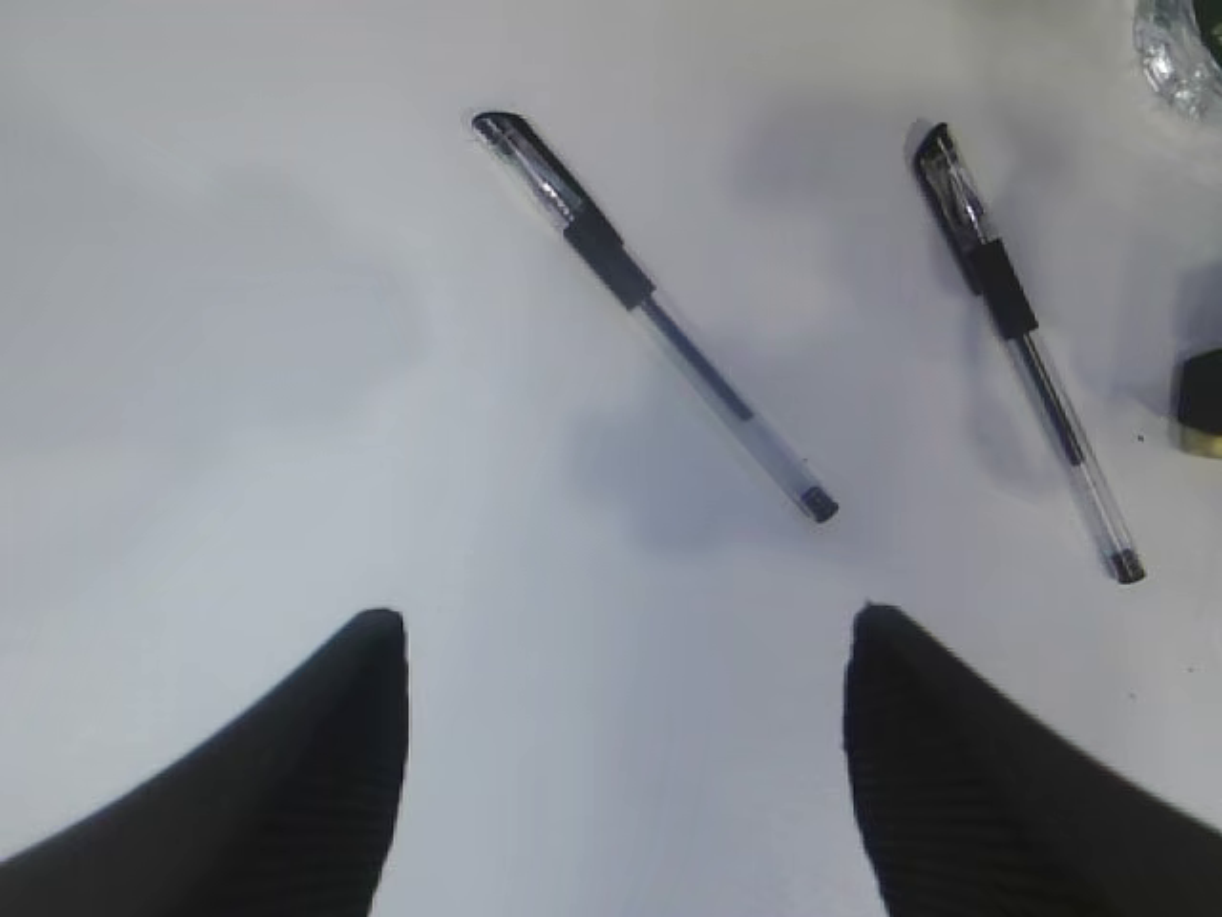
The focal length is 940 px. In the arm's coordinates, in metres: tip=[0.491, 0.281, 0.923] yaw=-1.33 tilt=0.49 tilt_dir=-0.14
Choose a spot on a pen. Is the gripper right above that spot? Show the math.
Pen: pixel (506, 132)
Where the gripper would land: (523, 583)
Gap right in the picture ≈ -0.006 m
Gap up in the picture ≈ 0.125 m
Picture right, in the arm's axes = (cos(yaw), sin(yaw)) = (cos(-1.33), sin(-1.33)) = (0.238, -0.971)
Picture up, in the arm's axes = (-sin(yaw), cos(yaw)) = (0.971, 0.238)
Move = gap right × picture right + gap up × picture up = -0.006 × (0.238, -0.971) + 0.125 × (0.971, 0.238) = (0.120, 0.036) m
Target = tip + move = (0.491, 0.281) + (0.120, 0.036) = (0.611, 0.317) m
Length of the move = √(0.120² + 0.036²) = 0.125 m
Lined up (within 0.02 m)? 0.125 ≥ 0.02, so no
